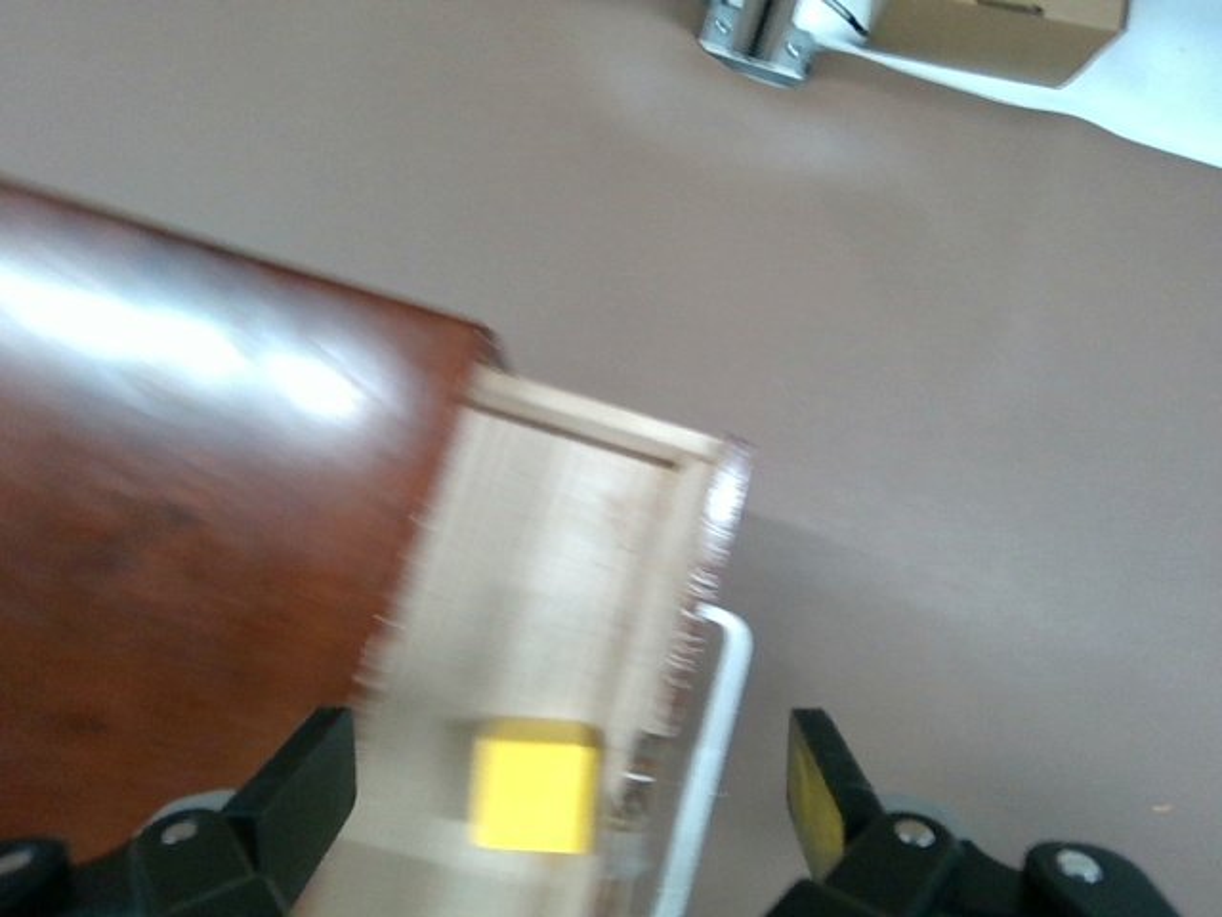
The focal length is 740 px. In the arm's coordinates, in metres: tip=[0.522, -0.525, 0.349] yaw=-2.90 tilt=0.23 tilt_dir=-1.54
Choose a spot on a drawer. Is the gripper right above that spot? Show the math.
Drawer: pixel (554, 572)
Going straight down, the gripper lands at: (578, 644)
Offset right in the image ≈ -0.012 m
Offset up in the image ≈ 0.037 m
Image right, in the arm's axes = (cos(yaw), sin(yaw)) = (cos(-2.90), sin(-2.90)) = (-0.971, -0.239)
Image up, in the arm's axes = (-sin(yaw), cos(yaw)) = (0.239, -0.971)
Move = offset right · image right + offset up · image up = -0.012 · (-0.971, -0.239) + 0.037 · (0.239, -0.971) = (0.020, -0.033) m
New position = tip + move = (0.522, -0.525) + (0.020, -0.033) = (0.542, -0.558) m
Length of the move = √(0.020² + (-0.033)²) = 0.039 m
Lined up (within 0.02 m)? 0.039 ≥ 0.02, so no
